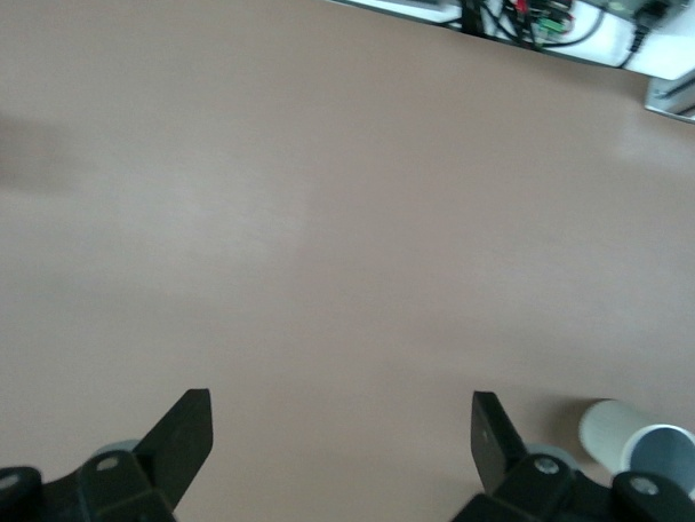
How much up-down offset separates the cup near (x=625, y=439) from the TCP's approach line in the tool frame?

15.6 centimeters down

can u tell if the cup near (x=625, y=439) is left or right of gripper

right

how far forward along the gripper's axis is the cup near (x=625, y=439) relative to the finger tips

27.7 centimeters

